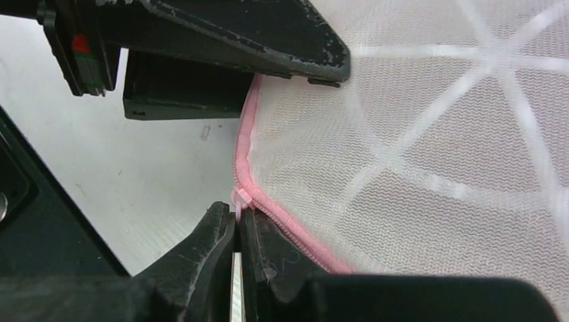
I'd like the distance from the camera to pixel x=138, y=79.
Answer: Pixel x=138, y=79 sits about 15.6 centimetres away.
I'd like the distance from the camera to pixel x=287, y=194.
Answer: Pixel x=287, y=194 sits about 13.3 centimetres away.
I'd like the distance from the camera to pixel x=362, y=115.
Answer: Pixel x=362, y=115 sits about 14.3 centimetres away.
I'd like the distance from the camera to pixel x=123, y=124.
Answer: Pixel x=123, y=124 sits about 30.9 centimetres away.
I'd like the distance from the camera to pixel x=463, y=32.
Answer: Pixel x=463, y=32 sits about 15.2 centimetres away.
